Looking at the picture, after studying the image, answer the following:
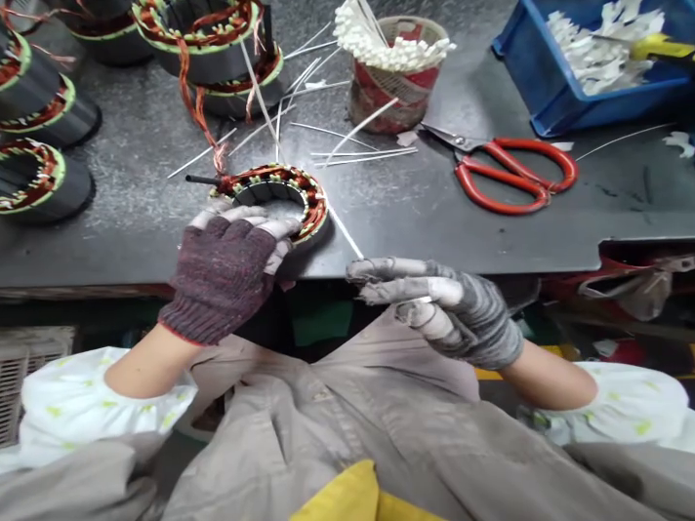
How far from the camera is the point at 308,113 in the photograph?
1.283 ft

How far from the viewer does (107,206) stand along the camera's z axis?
1.139 ft

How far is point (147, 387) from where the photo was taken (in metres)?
0.23

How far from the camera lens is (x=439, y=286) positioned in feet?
0.67

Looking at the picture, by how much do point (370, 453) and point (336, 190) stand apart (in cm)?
32.7

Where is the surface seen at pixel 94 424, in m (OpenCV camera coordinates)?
(-0.188, 0.161, 0.199)

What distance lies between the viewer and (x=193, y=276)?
228 mm

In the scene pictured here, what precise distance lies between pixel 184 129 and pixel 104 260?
23.8 cm

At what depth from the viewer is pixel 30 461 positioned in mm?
172

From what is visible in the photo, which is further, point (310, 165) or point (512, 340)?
point (310, 165)

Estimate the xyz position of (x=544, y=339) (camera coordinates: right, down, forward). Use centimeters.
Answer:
(63.8, 35.0, 110.4)

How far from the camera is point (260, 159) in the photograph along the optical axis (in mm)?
371

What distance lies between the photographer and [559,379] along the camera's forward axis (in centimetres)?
26.5

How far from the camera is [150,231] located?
33.6 centimetres

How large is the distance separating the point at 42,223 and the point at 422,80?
46.8 cm

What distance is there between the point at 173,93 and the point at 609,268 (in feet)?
2.61

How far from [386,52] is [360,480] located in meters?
0.39

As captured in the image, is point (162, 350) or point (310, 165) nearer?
point (162, 350)

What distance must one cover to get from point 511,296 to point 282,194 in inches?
28.53

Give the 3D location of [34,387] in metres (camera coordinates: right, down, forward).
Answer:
(-0.246, 0.132, 0.207)
